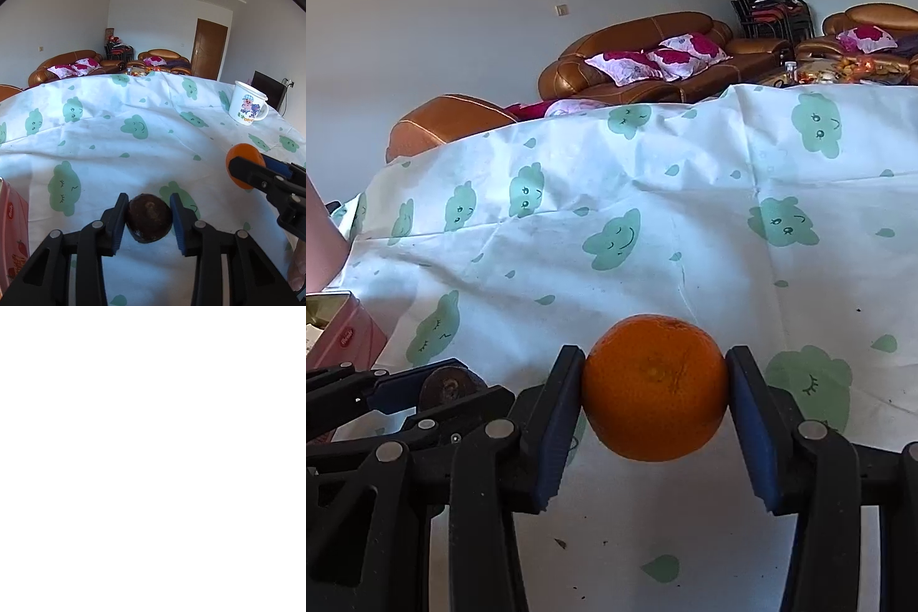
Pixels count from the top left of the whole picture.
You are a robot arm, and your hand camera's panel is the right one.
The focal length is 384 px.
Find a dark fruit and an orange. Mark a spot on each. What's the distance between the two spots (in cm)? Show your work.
Dark fruit: pixel (447, 386), depth ≈ 15.4 cm
Orange: pixel (655, 386), depth ≈ 9.9 cm
Difference across the image ≈ 10.0 cm
Depth difference = 15.4 - 9.9 = 5.5 cm
Distance = √(difference across the image² + depth difference²) = √(10.0² + 5.5²) = 11.4 cm
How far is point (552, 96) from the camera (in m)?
2.401
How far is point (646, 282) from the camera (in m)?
0.238
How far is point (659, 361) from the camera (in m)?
0.103
